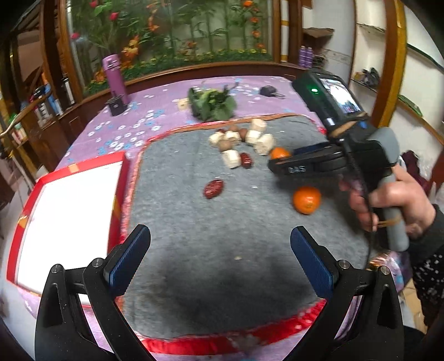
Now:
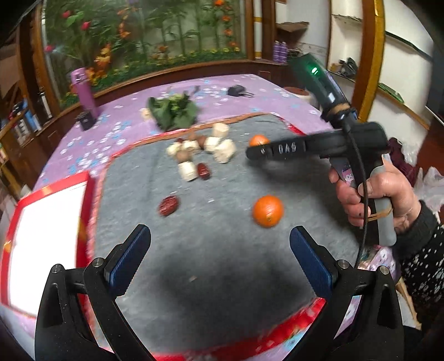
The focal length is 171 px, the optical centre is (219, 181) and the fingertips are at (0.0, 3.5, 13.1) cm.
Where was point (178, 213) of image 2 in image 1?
[222, 196]
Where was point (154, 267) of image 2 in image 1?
[198, 246]
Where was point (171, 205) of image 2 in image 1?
[216, 188]
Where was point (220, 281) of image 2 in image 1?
[262, 263]
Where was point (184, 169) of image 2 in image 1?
[229, 156]
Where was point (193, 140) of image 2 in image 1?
[235, 131]
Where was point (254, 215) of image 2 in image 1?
[294, 203]
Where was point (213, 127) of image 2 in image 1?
[252, 122]
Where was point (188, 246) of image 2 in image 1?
[234, 228]
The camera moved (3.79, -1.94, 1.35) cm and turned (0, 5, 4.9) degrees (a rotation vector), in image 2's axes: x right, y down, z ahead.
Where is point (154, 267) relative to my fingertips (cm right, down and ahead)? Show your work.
Same point in image 1: (198, 246)
Lens distortion: too large to triangulate
Depth by eye ~ 16.0 cm
Right of the camera ~ -7.0 cm
Down from the camera ~ 9.3 cm
From the fingertips = (right, down, depth) - fingertips = (-7.0, 9.3, 16.0) - (0.0, 3.5, 13.1) = (-7.0, 5.8, 2.9) cm
If I closed now, would that point be between the fingertips? no
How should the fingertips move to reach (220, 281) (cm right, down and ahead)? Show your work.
Same point in image 1: (262, 263)
Lens distortion: too large to triangulate
Depth by eye ~ 14.9 cm
Right of the camera ~ 0.1 cm
Down from the camera ~ 9.9 cm
From the fingertips = (right, down, depth) - fingertips = (0.1, 9.9, 14.9) - (0.0, 3.5, 13.1) = (0.1, 6.4, 1.8) cm
If I closed now, would that point be between the fingertips? no
